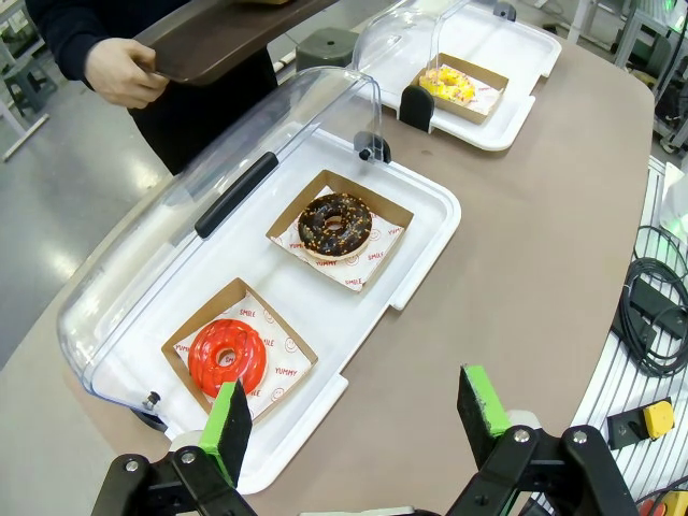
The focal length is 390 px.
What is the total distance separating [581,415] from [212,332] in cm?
56.8

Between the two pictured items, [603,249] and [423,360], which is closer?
[423,360]

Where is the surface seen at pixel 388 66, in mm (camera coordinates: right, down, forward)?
(86, -375, 674)

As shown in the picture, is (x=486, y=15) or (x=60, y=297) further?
(x=486, y=15)

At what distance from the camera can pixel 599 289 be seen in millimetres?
456

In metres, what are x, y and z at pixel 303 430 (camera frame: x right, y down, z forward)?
(-0.042, 0.176, 0.383)

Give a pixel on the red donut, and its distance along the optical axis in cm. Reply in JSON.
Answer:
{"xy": [228, 357], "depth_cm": 42.0}

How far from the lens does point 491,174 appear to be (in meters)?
0.547

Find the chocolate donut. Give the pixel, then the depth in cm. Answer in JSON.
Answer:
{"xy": [334, 226], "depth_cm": 48.4}

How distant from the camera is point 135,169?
184.3 cm

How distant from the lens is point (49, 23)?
0.380m

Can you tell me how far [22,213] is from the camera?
70.83 inches

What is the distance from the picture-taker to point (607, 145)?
570mm

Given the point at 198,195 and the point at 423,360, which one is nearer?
the point at 198,195

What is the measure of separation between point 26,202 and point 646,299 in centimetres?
288.2

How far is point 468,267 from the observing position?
483 millimetres

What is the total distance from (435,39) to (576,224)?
1.140 ft

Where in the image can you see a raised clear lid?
[140,269]

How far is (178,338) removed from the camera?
433 millimetres

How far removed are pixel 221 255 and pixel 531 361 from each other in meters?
0.418
